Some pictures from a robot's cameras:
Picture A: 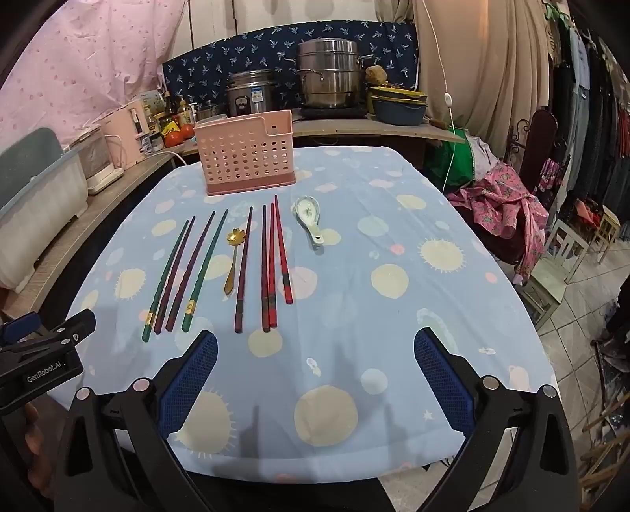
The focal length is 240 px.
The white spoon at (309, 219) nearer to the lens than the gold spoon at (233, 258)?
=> no
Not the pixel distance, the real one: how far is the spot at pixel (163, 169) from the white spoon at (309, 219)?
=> 61.4 cm
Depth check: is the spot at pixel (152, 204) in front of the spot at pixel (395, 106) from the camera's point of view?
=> yes
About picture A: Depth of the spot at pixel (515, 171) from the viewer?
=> 89.7 cm
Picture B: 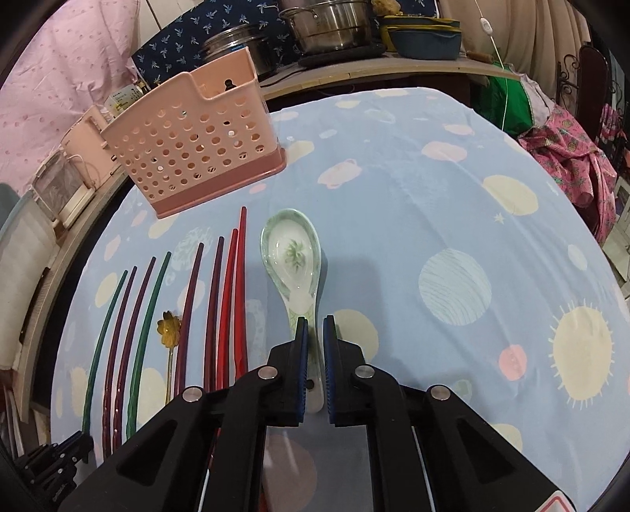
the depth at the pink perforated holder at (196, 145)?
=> 20.7 cm
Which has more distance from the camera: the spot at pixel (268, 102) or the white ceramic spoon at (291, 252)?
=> the spot at pixel (268, 102)
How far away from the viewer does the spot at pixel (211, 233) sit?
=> 21.3 cm
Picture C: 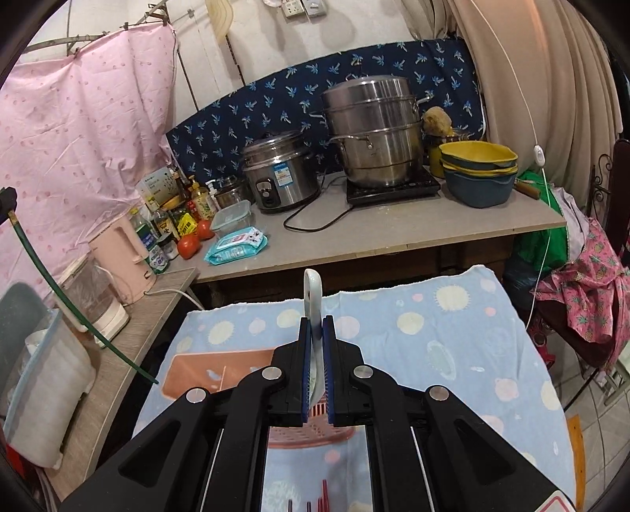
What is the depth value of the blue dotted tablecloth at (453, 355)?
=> 29.8 cm
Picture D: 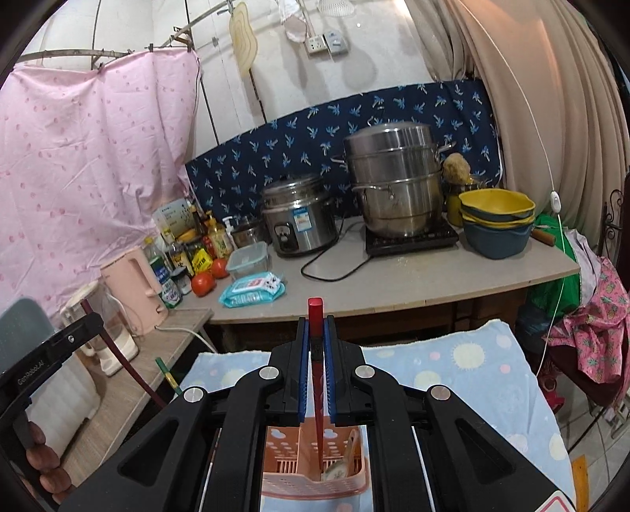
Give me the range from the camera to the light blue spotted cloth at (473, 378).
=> 30.7 cm
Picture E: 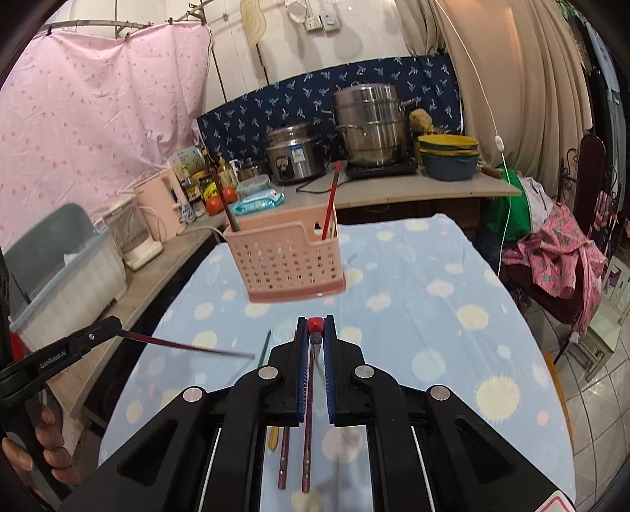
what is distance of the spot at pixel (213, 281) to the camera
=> 54.4 cm
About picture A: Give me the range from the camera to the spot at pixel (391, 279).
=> 27.4 cm
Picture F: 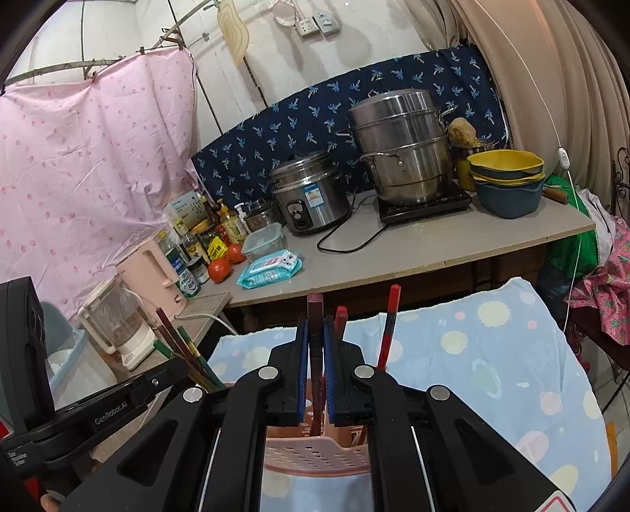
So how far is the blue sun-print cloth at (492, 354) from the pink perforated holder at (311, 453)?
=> 28.5 cm
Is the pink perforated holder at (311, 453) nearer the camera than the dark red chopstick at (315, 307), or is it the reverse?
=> the dark red chopstick
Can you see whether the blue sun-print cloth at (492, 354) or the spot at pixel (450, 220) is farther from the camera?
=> the spot at pixel (450, 220)
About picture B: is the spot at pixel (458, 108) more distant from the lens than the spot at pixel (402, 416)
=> yes
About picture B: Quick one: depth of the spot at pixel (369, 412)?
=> 6.2 cm
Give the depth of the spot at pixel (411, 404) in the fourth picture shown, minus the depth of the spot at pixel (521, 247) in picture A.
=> -64.6 cm
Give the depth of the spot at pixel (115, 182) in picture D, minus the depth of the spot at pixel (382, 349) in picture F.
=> 49.2 cm
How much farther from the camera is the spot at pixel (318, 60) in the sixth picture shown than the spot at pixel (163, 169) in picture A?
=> 16.5 cm
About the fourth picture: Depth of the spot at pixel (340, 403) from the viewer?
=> 6.5 cm
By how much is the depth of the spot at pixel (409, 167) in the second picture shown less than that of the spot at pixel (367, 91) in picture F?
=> 56.8 cm
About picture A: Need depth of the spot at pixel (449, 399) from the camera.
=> 7.2 cm
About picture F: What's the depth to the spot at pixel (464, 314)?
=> 35.9 cm
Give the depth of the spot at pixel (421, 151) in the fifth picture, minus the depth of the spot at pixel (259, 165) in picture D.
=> -26.4 cm
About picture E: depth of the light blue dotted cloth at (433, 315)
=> 33.7 cm
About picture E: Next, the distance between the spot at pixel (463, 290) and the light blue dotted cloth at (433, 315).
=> 8.3 cm
